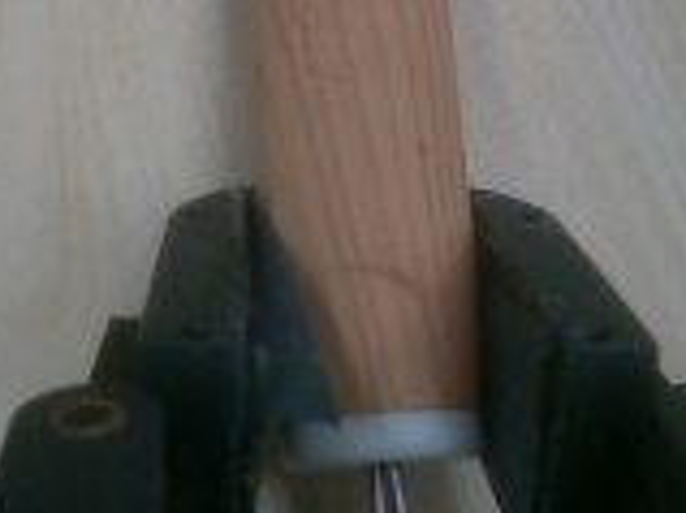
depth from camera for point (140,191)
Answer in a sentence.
I'd estimate 11.5 cm.
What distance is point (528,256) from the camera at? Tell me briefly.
8.3 cm, roughly.
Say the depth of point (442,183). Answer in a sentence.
The depth is 8.8 cm.
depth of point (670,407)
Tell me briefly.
Approximately 7.2 cm.
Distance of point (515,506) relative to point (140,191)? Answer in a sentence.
I'd say 6.0 cm.
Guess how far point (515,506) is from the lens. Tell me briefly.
Around 8.1 cm.
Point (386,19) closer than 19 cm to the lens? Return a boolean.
True
